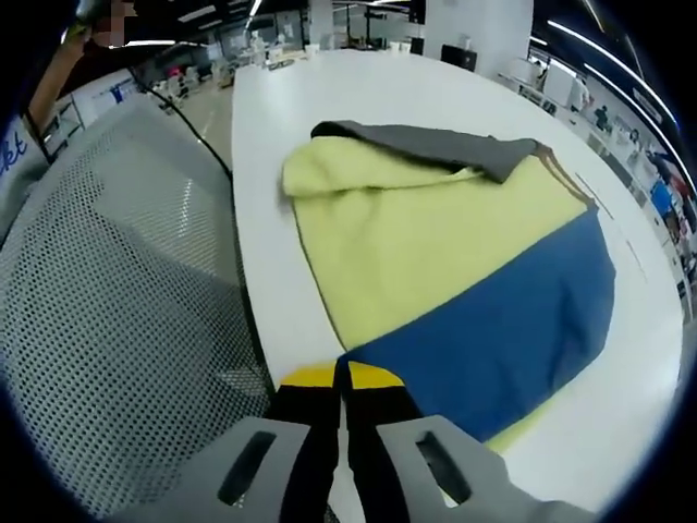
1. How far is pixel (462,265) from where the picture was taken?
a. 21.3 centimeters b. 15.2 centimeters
b.
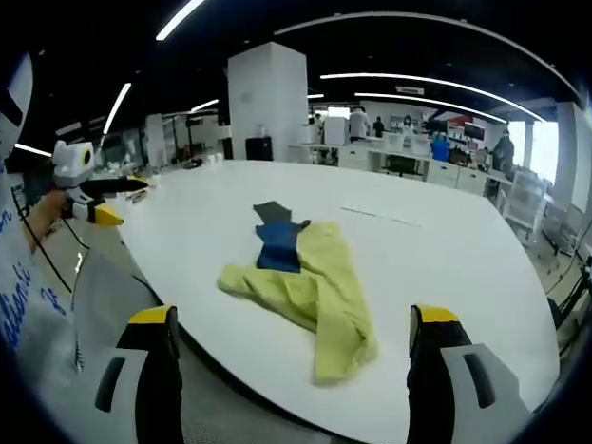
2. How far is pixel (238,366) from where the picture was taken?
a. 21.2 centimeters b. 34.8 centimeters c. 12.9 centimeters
a.
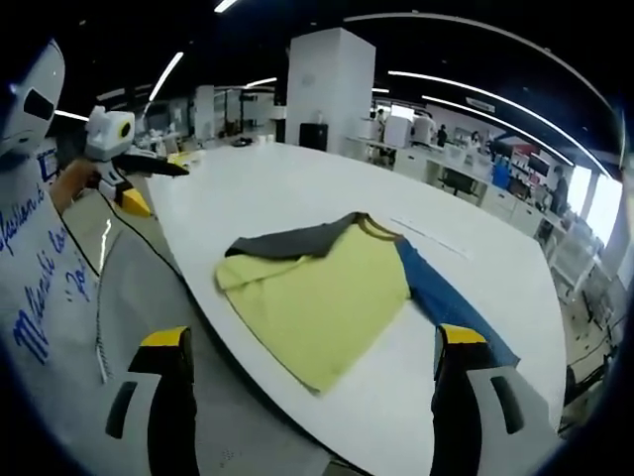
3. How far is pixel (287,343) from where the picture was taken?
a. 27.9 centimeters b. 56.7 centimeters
a.
